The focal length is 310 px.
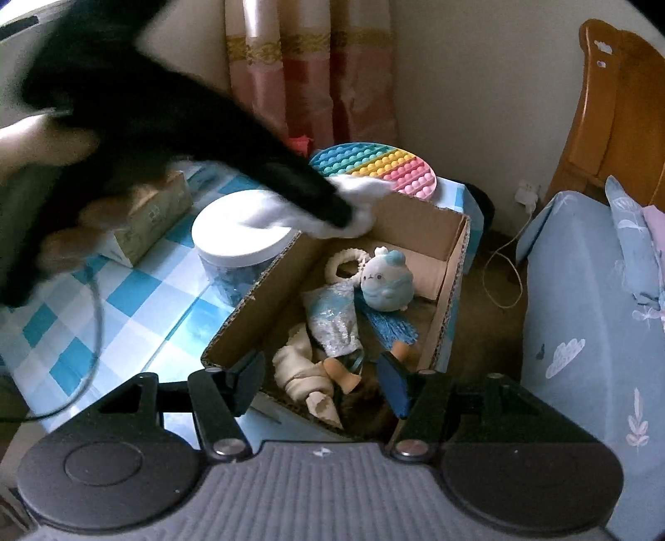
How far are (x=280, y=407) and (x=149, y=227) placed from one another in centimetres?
28.0

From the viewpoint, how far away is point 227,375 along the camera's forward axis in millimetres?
102

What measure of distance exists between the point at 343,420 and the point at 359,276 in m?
0.126

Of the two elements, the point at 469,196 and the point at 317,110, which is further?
the point at 317,110

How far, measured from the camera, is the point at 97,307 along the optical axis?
278mm

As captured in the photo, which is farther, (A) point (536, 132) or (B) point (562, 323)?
(A) point (536, 132)

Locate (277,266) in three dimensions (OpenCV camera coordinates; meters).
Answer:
(-0.036, -0.015, 0.229)

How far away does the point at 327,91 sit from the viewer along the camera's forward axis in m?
0.589

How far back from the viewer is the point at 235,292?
0.872 feet

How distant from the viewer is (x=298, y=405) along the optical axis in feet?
0.647

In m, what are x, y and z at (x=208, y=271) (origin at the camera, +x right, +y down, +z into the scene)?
(-0.103, -0.013, 0.264)

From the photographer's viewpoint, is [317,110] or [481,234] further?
[317,110]

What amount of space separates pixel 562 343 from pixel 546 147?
70.2 cm

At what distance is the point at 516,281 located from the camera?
3.139 feet

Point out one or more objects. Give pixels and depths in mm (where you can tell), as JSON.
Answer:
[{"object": "white toy", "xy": [358, 200]}, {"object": "cream knotted cloth", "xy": [304, 375], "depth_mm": 201}, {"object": "white ring", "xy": [345, 266]}, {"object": "white lid", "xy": [243, 233]}, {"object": "round pale blue plush", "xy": [387, 285], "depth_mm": 238}, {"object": "gold box", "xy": [154, 217], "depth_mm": 325}]

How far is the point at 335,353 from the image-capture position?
0.216m

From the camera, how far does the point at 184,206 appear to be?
371 mm

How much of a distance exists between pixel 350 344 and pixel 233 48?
674mm
